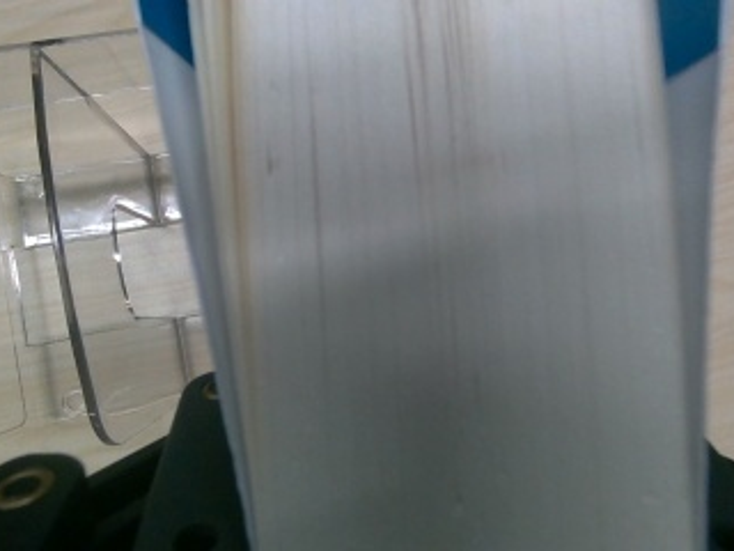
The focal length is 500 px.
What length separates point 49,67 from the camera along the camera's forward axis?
17.6cm

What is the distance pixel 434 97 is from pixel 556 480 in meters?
0.05

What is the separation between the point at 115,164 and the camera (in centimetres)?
28.6

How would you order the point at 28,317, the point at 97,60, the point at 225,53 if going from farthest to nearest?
the point at 28,317 > the point at 97,60 > the point at 225,53

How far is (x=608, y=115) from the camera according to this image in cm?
5.7

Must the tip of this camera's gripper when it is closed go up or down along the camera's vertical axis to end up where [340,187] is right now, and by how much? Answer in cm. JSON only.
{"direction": "up", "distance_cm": 1.8}

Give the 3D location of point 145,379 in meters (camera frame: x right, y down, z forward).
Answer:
(-0.128, 0.060, 0.282)

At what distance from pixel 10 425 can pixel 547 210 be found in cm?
32.2

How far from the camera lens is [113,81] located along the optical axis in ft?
0.65

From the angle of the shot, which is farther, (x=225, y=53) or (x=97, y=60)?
(x=97, y=60)

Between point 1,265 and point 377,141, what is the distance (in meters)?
0.30

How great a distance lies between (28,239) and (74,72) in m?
0.14

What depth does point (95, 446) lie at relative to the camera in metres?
0.28

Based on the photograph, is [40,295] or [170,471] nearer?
[170,471]

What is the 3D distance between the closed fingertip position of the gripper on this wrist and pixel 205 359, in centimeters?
20.4

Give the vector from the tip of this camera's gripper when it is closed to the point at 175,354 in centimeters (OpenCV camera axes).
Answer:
(-11.6, 3.9, 17.1)

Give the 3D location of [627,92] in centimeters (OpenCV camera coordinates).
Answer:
(2.9, -2.0, 5.7)

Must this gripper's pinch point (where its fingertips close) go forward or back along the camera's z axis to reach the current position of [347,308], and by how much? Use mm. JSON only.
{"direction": "back", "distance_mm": 57}

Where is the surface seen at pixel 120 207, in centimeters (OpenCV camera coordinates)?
(-14.5, -4.0, 28.5)

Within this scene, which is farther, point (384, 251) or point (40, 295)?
point (40, 295)

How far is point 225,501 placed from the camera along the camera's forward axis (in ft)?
0.20

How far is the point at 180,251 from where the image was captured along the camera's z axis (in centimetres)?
28.8

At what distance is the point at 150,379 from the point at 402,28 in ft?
0.90

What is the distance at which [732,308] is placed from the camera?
328mm

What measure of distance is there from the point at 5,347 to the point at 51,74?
17.4 centimetres

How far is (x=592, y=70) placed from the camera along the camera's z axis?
0.06 m

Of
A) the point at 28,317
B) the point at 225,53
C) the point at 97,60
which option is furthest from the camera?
the point at 28,317
